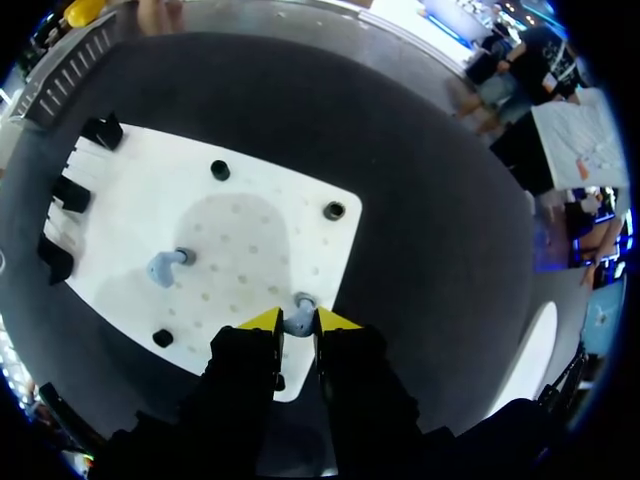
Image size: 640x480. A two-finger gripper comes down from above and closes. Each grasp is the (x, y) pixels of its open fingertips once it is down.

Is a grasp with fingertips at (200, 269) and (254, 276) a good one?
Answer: No

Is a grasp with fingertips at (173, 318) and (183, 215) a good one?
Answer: Yes

